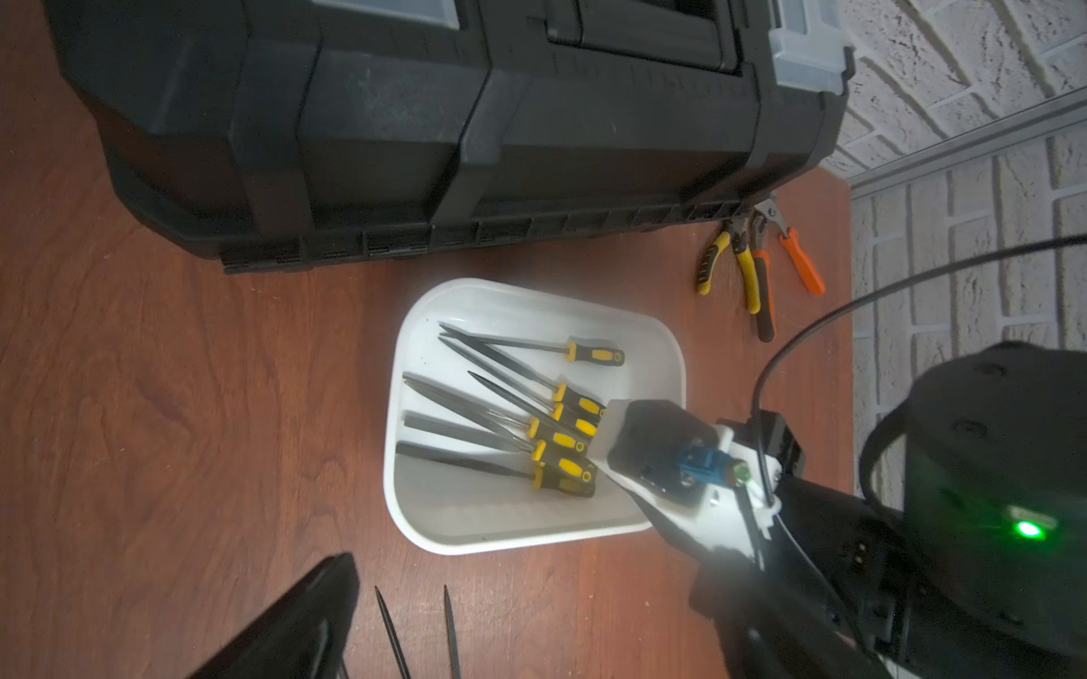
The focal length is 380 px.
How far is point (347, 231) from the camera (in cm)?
17.2
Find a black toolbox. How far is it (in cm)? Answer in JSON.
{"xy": [311, 135], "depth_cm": 11.9}
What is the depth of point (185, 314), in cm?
23.2
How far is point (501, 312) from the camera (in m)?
0.309
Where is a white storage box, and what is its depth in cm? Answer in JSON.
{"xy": [458, 510], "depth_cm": 27.4}
